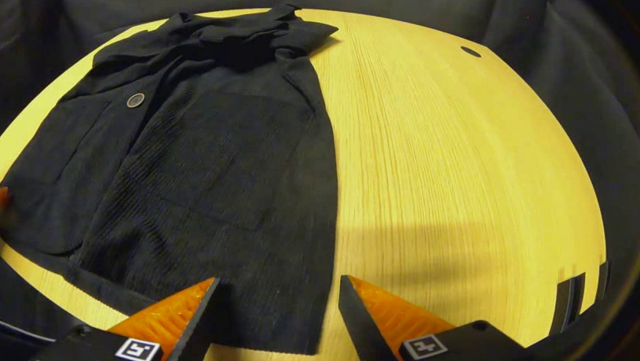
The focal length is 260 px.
From this vantage point, how far off is the garment at (217, 169)? Answer in cm. No need to be exact.
Answer:
From the viewpoint of this photo, the garment at (217, 169) is 18 centimeters away.
How long would a straight line from the surface at (202, 237) to the garment at (217, 169) be? Answer in cm. No need to be exact.
Answer:
Taking depth into account, the surface at (202, 237) and the garment at (217, 169) are 6 centimeters apart.
Please compute the straight-line distance between the surface at (167, 338) and the surface at (440, 42). Answer in cm. No need to be exact.
Answer:
distance from the surface at (167, 338) to the surface at (440, 42) is roughly 72 centimeters
Check whether the table at (452, 169) lies at a greater depth than the surface at (271, 68). Reply YES or NO.
Answer:
NO
